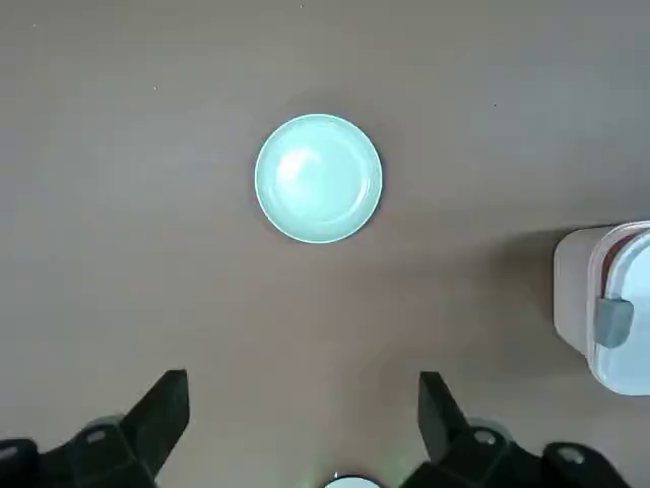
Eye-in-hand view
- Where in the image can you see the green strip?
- Not found.
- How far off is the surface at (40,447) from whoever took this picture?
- Roughly 72.6 cm.
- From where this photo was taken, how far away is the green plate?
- Roughly 63.4 cm.
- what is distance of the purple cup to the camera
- No purple cup in this image.
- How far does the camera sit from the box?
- Roughly 56.7 cm.
